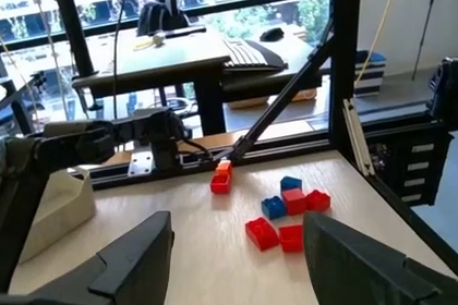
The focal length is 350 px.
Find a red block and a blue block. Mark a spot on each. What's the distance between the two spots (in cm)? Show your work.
Red block: pixel (261, 231), depth ≈ 52.1 cm
Blue block: pixel (273, 205), depth ≈ 56.7 cm
Offset across the image ≈ 4.4 cm
Depth offset = 56.7 - 52.1 = 4.6 cm
Total distance = sqrt(offset across the image^2 + depth offset^2) = sqrt(4.4^2 + 4.6^2) = 6.4 cm
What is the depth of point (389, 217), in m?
0.533
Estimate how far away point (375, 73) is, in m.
3.022
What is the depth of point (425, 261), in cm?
45.2
